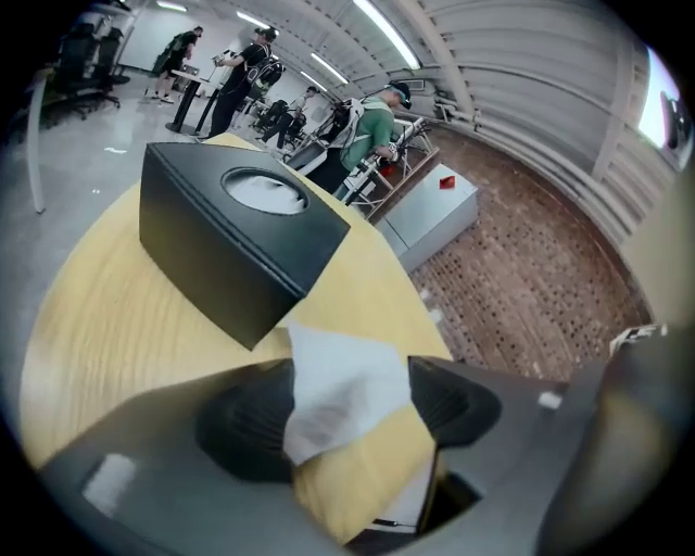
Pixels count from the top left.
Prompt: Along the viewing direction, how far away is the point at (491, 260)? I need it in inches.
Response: 55.5 in

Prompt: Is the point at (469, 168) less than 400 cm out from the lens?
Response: yes

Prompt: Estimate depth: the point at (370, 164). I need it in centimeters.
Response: 201.8 cm

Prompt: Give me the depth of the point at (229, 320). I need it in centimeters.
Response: 8.7 cm

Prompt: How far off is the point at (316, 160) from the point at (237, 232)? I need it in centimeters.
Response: 135.5 cm

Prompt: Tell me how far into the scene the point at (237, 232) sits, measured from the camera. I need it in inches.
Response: 2.4 in

